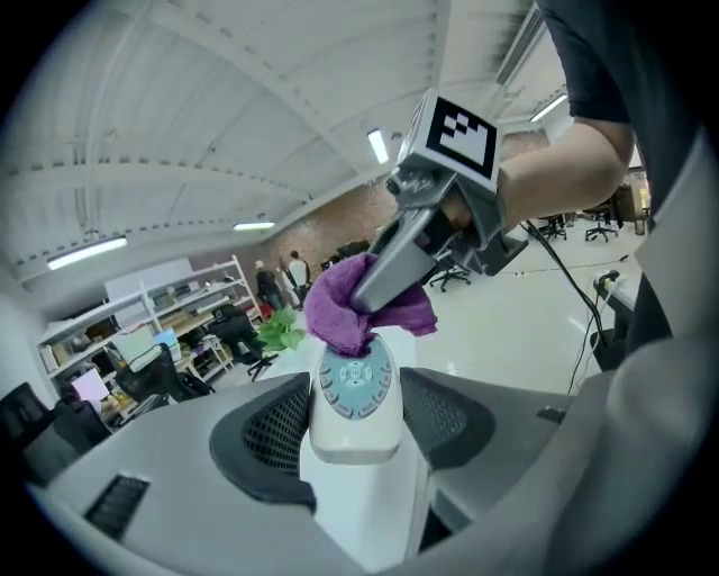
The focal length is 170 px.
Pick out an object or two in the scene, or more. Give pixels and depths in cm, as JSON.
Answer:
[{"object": "white remote control", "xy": [354, 388], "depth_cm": 8.3}]

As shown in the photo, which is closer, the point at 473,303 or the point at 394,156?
the point at 473,303

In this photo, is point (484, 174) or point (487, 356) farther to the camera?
point (487, 356)

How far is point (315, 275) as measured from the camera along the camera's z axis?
4.948 m

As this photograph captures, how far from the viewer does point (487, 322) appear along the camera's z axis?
1.487 m

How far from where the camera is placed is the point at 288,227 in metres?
4.830

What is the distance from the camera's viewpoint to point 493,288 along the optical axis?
1974mm

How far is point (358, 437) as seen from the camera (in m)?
0.069

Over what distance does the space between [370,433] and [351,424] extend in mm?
11

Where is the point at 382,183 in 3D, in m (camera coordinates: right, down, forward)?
(0.628, -2.526, 3.843)

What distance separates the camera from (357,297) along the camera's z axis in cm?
12.8

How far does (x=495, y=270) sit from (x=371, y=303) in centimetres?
12.8

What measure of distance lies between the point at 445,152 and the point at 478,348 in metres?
1.659

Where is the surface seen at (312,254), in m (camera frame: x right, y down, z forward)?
(-1.293, -0.887, 4.811)

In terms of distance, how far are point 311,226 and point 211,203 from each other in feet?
8.611

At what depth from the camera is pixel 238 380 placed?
6.678ft

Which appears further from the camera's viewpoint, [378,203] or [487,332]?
[378,203]

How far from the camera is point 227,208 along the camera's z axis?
2.925 metres
